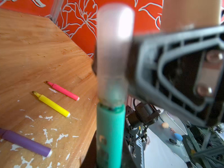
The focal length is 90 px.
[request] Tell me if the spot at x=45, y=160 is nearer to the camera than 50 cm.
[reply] Yes.
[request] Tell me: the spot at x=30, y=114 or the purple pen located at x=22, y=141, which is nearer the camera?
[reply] purple pen located at x=22, y=141
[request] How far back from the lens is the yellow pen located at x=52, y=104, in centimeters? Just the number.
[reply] 26.8
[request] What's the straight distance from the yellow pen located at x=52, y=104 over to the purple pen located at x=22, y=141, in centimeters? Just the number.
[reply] 10.0
